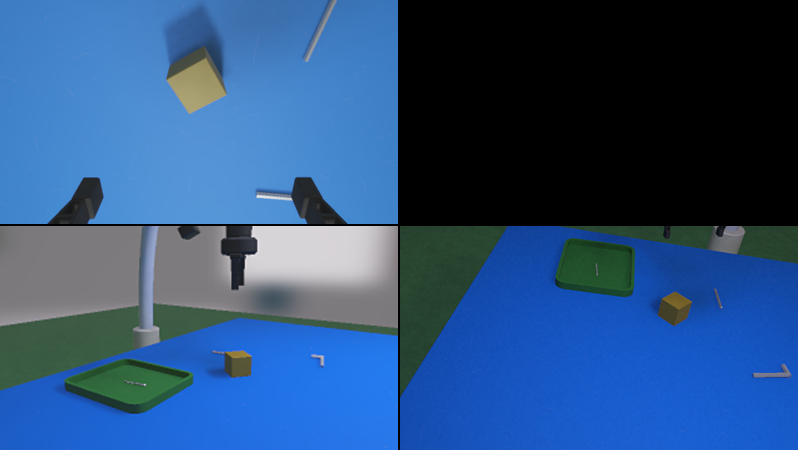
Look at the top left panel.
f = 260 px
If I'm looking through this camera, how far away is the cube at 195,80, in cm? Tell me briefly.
From the viewpoint of this photo, the cube at 195,80 is 26.2 cm away.
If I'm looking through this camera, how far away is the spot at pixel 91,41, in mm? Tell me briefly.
From where the picture was taken, the spot at pixel 91,41 is about 287 mm away.
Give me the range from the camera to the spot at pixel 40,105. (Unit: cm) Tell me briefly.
The depth of the spot at pixel 40,105 is 32.2 cm.
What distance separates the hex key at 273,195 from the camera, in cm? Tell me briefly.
The camera sees the hex key at 273,195 at a depth of 39.1 cm.
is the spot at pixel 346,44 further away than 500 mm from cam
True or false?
False
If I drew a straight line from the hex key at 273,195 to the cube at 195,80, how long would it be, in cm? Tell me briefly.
As the crow flies, the hex key at 273,195 to the cube at 195,80 is 23.2 cm.
